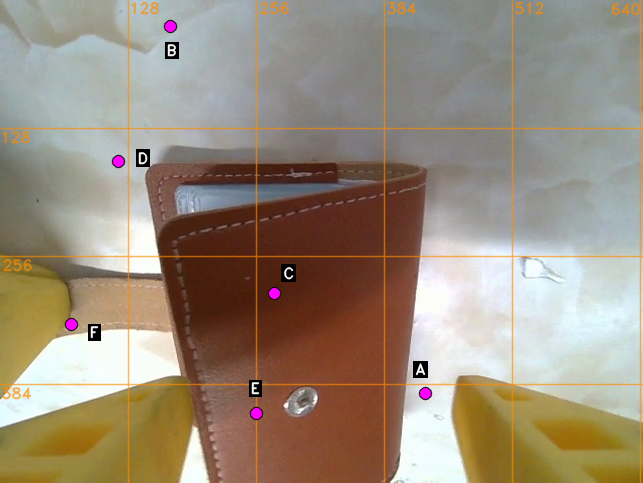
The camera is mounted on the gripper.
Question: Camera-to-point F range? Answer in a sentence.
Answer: The distance from the camera to point F is 14.4 centimetres.

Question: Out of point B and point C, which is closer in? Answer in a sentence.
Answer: In this photo, of point B and point C, the one closer to the camera is point C.

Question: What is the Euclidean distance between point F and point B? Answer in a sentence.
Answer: The vector from point F to point B has a length of 10.9 centimetres.

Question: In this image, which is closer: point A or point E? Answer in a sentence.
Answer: The nearer to the camera, of point A and point E, is point E.

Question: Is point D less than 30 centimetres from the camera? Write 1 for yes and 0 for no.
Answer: 1

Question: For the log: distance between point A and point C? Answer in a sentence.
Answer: The straight-line distance between point A and point C is 9.5 centimetres.

